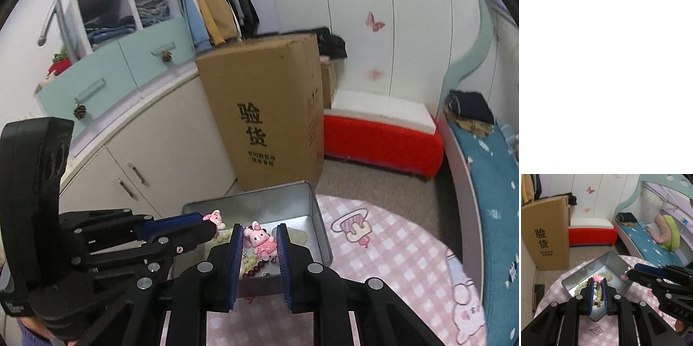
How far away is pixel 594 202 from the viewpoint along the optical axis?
3.506 feet

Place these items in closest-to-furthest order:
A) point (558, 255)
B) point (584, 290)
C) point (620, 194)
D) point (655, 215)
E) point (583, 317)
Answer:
point (584, 290) → point (583, 317) → point (558, 255) → point (620, 194) → point (655, 215)

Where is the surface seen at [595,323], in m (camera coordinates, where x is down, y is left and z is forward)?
(0.145, 0.022, 0.145)

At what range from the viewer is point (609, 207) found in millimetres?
1206

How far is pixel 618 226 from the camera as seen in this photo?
4.129ft

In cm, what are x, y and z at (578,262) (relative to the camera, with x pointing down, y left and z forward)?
(3.3, 39.3, 108.6)

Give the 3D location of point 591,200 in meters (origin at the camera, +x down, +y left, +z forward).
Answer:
(-0.939, 0.208, 1.024)

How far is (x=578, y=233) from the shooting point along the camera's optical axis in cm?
102.0

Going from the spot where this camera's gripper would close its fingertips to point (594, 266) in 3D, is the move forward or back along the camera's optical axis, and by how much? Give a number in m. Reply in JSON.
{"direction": "forward", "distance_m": 0.070}

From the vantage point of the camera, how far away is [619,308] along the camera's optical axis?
0.065m

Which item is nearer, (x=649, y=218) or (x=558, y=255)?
(x=558, y=255)

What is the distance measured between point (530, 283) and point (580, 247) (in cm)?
93.8

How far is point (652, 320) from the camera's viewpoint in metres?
0.047

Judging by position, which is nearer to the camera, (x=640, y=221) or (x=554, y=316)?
(x=554, y=316)

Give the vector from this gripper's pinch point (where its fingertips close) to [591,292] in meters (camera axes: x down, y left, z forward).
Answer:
(-0.001, 0.003, -0.039)

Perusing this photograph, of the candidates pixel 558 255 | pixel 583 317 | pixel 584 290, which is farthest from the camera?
pixel 558 255

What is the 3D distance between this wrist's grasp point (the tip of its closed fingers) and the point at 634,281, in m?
0.059

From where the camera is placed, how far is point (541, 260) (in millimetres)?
712

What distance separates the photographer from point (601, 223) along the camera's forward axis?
118.3 cm

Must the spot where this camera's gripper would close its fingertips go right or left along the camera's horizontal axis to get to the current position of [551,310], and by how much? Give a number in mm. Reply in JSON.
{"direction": "left", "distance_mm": 33}

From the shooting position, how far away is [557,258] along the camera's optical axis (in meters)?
0.785

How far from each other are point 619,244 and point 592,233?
2.118ft

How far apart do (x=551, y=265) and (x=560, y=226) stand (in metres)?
0.546

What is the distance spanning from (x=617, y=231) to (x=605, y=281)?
132.7 cm

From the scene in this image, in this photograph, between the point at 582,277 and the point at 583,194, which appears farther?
the point at 583,194

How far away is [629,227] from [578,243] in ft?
2.788

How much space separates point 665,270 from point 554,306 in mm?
159
